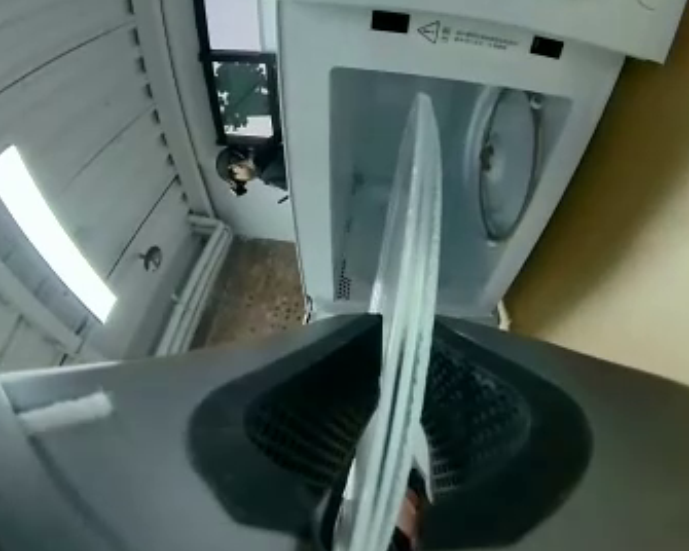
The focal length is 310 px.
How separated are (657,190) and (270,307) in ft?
11.58

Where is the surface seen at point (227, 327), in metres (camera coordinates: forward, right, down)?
(3.391, -1.225, 0.581)

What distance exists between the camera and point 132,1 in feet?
5.54

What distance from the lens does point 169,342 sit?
3002mm

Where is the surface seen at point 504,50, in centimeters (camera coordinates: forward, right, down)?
(13.7, 9.6, -13.2)

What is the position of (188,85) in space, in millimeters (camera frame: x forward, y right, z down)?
(2496, -1579, -1682)

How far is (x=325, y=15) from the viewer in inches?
5.35

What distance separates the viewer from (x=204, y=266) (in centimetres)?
349.9

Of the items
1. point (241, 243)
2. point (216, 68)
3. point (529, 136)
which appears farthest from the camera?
point (241, 243)

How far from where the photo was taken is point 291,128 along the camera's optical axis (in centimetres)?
20.2

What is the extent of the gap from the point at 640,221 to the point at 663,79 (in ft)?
0.33

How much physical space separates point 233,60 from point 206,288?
7.881ft

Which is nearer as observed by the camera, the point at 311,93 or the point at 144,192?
the point at 311,93

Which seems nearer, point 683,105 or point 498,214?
point 683,105

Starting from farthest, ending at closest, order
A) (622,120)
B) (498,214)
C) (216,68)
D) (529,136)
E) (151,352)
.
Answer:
(151,352)
(216,68)
(498,214)
(529,136)
(622,120)

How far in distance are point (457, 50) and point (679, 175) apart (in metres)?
0.17

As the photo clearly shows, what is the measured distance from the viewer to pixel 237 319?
3.44 meters

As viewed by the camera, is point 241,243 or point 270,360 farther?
point 241,243

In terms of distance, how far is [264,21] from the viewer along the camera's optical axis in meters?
2.10

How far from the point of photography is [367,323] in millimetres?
109

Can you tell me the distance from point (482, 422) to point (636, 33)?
203mm

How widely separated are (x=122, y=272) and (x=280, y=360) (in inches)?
125.28

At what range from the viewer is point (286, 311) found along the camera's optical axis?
3.48 meters
